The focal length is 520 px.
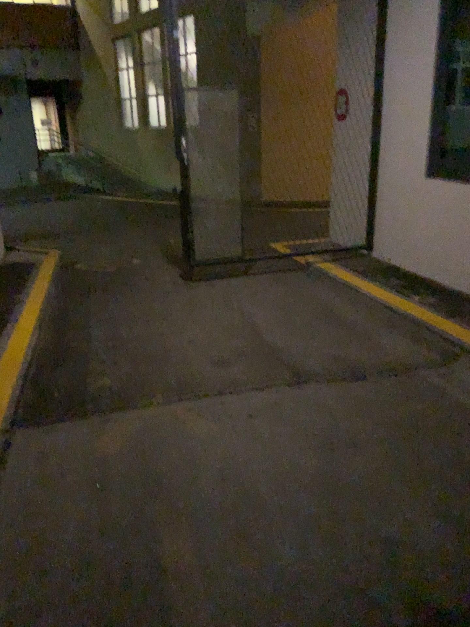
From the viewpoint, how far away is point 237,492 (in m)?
2.28

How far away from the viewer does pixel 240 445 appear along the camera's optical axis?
2.65 meters

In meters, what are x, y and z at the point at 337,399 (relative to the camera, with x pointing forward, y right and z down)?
(3.09, 0.62, 0.55)

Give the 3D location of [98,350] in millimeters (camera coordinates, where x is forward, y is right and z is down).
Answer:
(3951, -1037, 332)

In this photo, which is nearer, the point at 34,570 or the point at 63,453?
the point at 34,570

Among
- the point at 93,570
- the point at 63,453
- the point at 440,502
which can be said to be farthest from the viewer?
the point at 63,453

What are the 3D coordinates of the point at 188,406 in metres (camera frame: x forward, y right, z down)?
(3.10, -0.27, 0.60)

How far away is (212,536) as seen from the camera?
202cm

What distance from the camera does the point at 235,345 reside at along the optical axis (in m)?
3.95

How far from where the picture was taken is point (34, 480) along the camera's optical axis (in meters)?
2.45

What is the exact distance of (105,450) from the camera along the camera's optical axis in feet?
8.71

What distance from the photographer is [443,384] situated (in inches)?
128

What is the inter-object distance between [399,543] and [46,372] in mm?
2567

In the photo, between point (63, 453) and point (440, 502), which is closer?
point (440, 502)

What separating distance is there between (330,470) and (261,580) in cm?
73

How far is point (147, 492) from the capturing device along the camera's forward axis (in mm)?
2312

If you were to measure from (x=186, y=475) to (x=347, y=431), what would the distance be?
0.89 meters

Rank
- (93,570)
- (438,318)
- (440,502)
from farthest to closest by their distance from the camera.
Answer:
(438,318) > (440,502) > (93,570)

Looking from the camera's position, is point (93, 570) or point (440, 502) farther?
point (440, 502)

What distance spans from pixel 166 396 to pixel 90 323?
1.55 m

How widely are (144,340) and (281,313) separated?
4.05 feet

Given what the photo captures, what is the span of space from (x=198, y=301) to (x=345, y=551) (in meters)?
3.27

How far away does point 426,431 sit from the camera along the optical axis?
2.71 meters
